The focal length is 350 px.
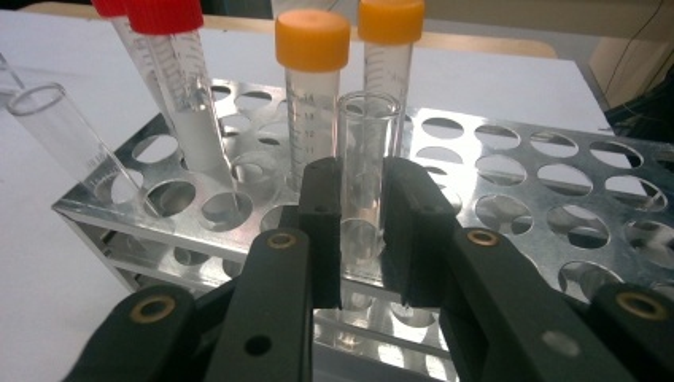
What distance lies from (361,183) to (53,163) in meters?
0.273

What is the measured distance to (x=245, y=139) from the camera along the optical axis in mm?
149

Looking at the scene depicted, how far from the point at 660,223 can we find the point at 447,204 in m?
0.088

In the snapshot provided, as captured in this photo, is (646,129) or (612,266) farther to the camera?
(646,129)

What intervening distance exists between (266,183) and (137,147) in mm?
66

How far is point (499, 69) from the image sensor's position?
346mm

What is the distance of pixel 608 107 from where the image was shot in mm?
1538

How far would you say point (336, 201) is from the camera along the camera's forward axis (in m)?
0.082

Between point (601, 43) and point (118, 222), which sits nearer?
point (118, 222)

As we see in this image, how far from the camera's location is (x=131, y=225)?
0.117 m

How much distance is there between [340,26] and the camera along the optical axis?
0.092 metres

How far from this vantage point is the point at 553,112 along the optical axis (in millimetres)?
291

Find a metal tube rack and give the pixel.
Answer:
(558,177)

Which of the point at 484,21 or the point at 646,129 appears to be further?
the point at 484,21

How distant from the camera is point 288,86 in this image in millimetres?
102

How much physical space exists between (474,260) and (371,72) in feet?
0.246

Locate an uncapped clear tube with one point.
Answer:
(366, 134)

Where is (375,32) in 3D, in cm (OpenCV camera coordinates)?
(1.2, -4.8, 10.5)

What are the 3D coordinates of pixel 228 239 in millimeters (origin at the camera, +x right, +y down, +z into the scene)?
(-35, 16, 111)
